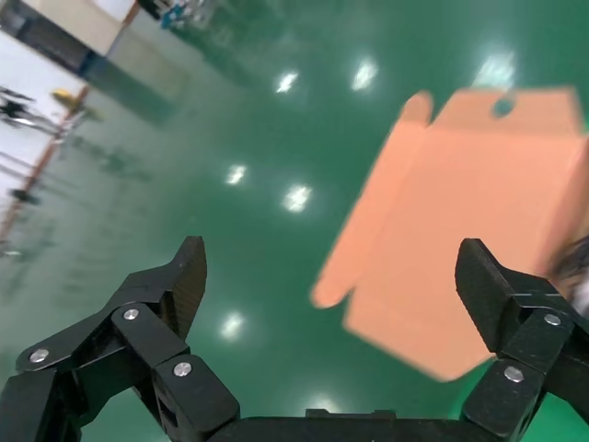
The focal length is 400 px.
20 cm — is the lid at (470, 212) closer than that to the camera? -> no
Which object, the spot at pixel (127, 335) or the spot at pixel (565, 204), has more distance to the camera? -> It would be the spot at pixel (565, 204).
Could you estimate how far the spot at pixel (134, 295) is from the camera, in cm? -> Roughly 11.8 cm.
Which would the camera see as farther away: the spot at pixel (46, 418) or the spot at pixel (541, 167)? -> The spot at pixel (541, 167), it's more distant.
